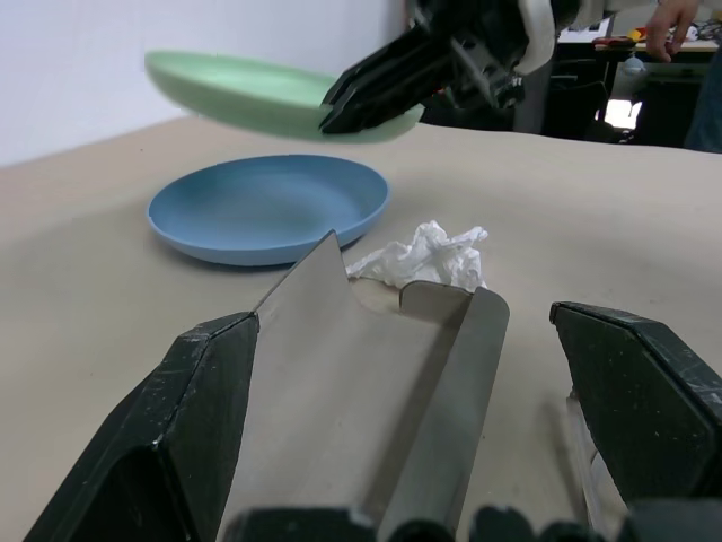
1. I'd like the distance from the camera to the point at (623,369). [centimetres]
I'd say 7.6cm.
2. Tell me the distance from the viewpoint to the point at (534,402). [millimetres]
Depth: 189mm.
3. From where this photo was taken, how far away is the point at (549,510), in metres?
Maybe 0.150m.
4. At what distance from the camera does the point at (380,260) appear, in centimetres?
That's 26.4cm.
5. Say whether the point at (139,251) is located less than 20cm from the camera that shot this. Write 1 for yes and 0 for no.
0
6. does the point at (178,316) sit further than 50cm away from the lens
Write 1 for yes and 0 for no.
0
